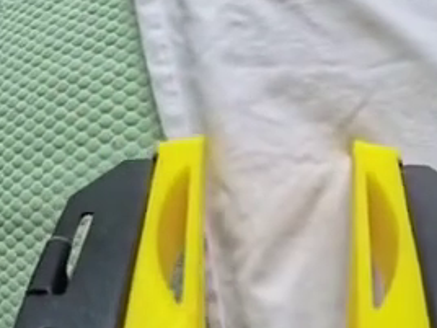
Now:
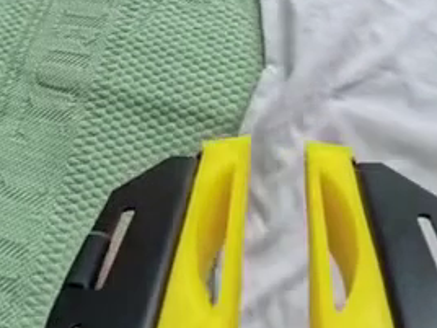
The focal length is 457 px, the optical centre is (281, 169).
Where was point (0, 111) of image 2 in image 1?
out of view
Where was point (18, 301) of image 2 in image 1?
out of view
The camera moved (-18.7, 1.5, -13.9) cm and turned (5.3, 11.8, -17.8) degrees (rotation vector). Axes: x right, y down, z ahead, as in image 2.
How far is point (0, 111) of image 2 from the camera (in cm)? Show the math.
In image 1: out of view, so can't triangulate
Depth by eye ≈ 29.0 cm
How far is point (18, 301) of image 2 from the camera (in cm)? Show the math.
In image 1: out of view, so can't triangulate
Depth by eye ≈ 24.8 cm
